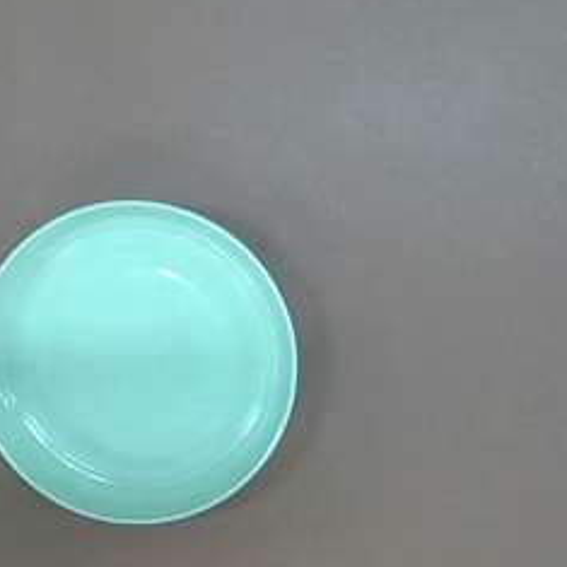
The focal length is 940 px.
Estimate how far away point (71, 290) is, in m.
0.580
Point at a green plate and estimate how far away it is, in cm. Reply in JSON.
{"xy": [136, 355], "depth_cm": 58.6}
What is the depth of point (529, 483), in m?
0.594
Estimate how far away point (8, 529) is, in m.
0.614
